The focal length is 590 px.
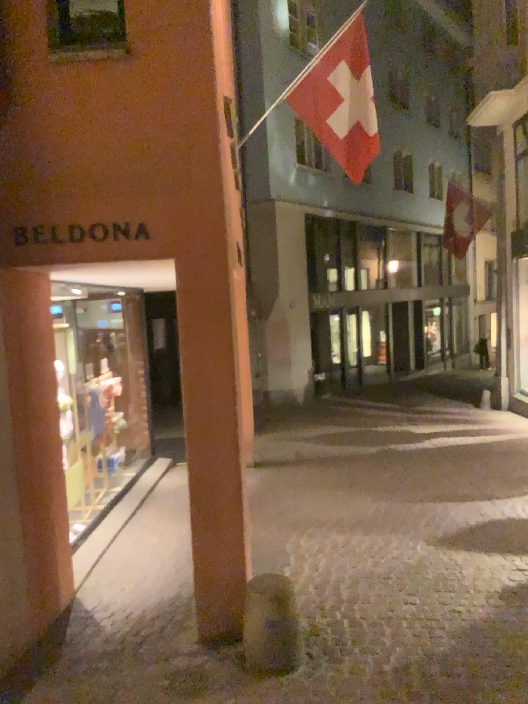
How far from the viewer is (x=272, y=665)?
2996 millimetres

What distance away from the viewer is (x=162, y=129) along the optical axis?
3068 millimetres

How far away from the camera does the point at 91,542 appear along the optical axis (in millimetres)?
4820

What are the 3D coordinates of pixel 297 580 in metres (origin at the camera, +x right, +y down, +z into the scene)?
(0.24, 1.65, 4.14)

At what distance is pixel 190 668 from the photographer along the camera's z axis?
3.04 m

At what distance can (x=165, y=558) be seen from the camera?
15.0 ft

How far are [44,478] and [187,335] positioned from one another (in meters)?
1.37

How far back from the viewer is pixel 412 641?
10.7 feet

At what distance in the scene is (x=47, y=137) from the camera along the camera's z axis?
121 inches

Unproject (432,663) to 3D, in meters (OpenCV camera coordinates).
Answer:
(0.87, 1.64, 3.05)

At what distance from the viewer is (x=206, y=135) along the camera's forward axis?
308 cm

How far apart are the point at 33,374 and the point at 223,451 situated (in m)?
1.21

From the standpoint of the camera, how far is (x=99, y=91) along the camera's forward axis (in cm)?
305

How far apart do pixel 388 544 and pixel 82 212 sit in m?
3.45

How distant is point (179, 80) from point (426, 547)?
12.5 ft

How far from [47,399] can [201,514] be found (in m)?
1.22

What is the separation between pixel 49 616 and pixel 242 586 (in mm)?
1267

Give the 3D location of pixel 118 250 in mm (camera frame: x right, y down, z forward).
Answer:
(-763, -496, 3121)
